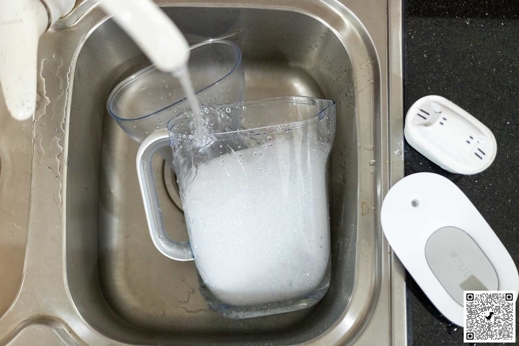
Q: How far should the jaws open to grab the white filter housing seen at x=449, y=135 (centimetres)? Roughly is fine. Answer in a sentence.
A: The width of the white filter housing seen at x=449, y=135 is 6 cm.
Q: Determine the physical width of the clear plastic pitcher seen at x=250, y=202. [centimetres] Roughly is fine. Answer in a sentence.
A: For the clear plastic pitcher seen at x=250, y=202, the width is 22 cm.
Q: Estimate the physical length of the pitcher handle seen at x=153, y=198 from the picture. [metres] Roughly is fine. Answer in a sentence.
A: The real-world length of the pitcher handle seen at x=153, y=198 comes to approximately 0.13 m.
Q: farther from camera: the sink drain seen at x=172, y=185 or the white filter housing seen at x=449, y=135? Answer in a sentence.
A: Of the two, the sink drain seen at x=172, y=185 and the white filter housing seen at x=449, y=135, the farther is the sink drain.
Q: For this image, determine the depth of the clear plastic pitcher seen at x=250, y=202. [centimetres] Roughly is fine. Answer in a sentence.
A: From the lens, the clear plastic pitcher seen at x=250, y=202 is about 52 cm away.
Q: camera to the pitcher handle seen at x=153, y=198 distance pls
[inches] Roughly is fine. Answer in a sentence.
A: In this image, the depth of the pitcher handle seen at x=153, y=198 is roughly 22 in.
